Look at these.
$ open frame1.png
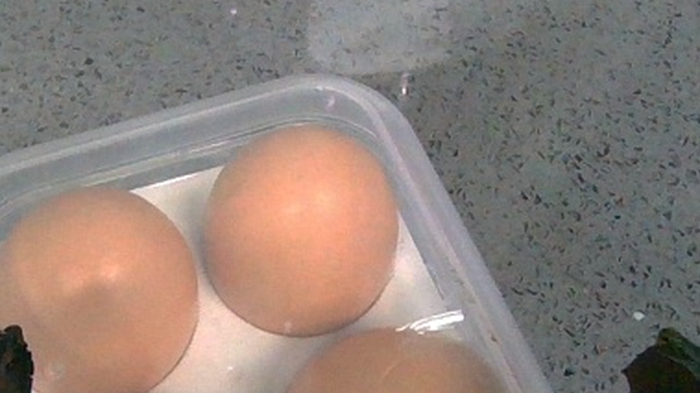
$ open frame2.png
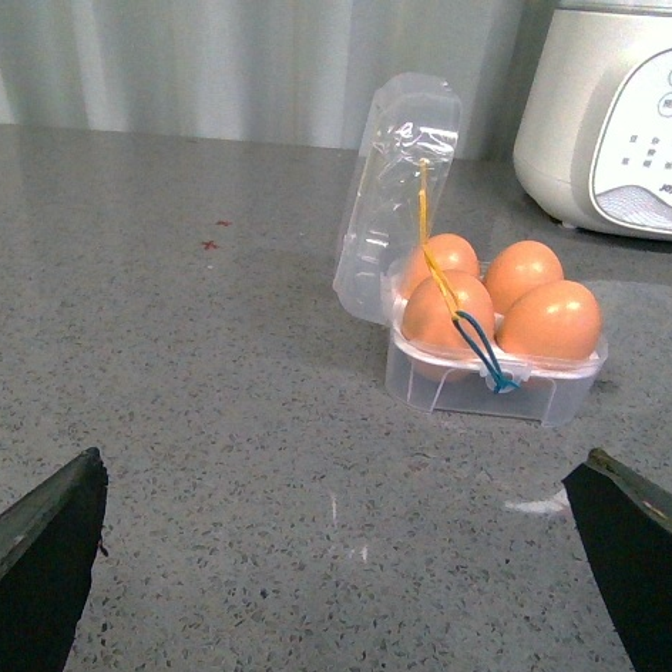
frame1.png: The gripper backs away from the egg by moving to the right.
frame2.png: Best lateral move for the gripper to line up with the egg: right.
